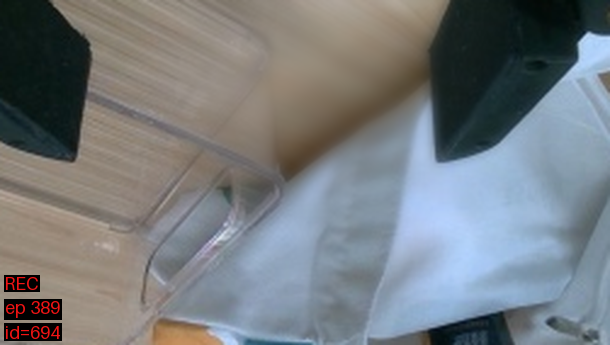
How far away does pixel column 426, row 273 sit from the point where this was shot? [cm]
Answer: roughly 26.7 centimetres
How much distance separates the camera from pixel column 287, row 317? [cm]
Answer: roughly 21.5 centimetres
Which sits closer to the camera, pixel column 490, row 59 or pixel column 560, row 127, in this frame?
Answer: pixel column 490, row 59
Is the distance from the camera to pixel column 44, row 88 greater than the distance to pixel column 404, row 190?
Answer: no
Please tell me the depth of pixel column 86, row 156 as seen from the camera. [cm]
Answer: roughly 26.2 centimetres
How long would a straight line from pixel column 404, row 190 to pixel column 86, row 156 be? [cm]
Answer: roughly 16.0 centimetres
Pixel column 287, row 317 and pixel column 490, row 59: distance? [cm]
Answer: roughly 16.3 centimetres
